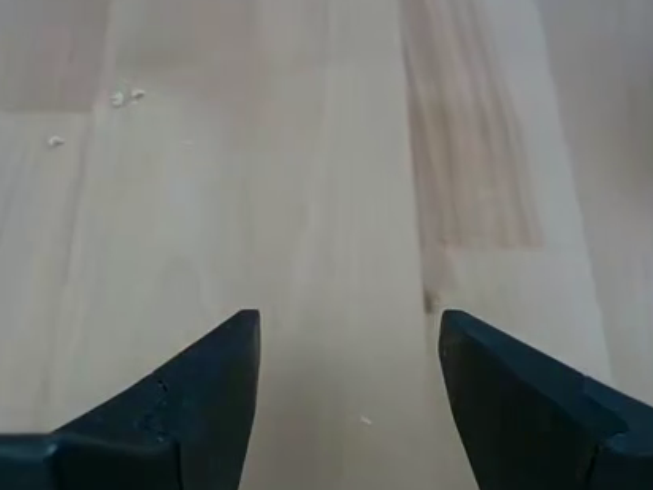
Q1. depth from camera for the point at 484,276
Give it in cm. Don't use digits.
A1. fourteen centimetres

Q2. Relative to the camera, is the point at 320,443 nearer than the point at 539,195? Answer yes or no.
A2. yes

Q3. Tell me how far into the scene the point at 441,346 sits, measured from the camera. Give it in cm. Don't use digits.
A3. eleven centimetres

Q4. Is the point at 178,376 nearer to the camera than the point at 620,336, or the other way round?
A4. the point at 178,376

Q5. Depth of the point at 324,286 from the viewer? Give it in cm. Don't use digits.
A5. fourteen centimetres

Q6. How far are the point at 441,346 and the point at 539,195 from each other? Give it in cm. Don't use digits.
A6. seven centimetres

